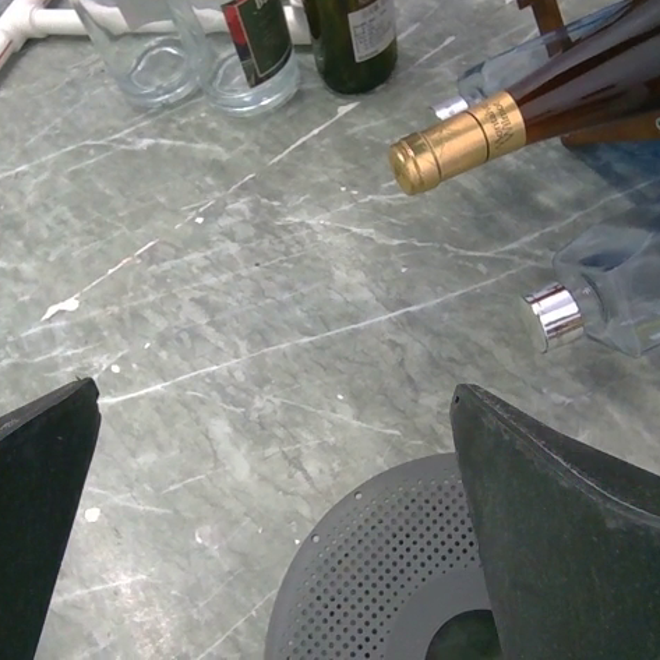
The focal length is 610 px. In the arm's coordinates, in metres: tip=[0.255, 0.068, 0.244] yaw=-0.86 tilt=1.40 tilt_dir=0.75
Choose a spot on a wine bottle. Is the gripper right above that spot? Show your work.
Wine bottle: pixel (371, 56)
Spot straight below the gripper: (357, 533)
Error right in the image ≈ 0.026 m
Error up in the image ≈ 0.388 m
Image right, in the arm's axes = (cos(yaw), sin(yaw)) = (cos(-0.86), sin(-0.86)) = (0.652, -0.758)
Image up, in the arm's axes = (-sin(yaw), cos(yaw)) = (0.758, 0.652)
Move = error right * image right + error up * image up = 0.026 * (0.652, -0.758) + 0.388 * (0.758, 0.652) = (0.311, 0.233) m
Target = tip + move = (0.255, 0.068) + (0.311, 0.233) = (0.566, 0.301) m
Length of the move = sqrt(0.311^2 + 0.233^2) = 0.389 m
Lined up (within 0.02 m)? 0.389 >= 0.02, so no
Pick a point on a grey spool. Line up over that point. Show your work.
Grey spool: pixel (384, 576)
Spot straight below the gripper: (357, 533)
Error right in the image ≈ 0.011 m
Error up in the image ≈ -0.020 m
Image right, in the arm's axes = (cos(yaw), sin(yaw)) = (cos(-0.86), sin(-0.86)) = (0.652, -0.758)
Image up, in the arm's axes = (-sin(yaw), cos(yaw)) = (0.758, 0.652)
Move = error right * image right + error up * image up = 0.011 * (0.652, -0.758) + (-0.020) * (0.758, 0.652) = (-0.008, -0.021) m
Target = tip + move = (0.255, 0.068) + (-0.008, -0.021) = (0.247, 0.047) m
Length of the move = sqrt((-0.008)^2 + (-0.021)^2) = 0.022 m
Lined up before moving (within 0.02 m)? 0.022 >= 0.02, so no
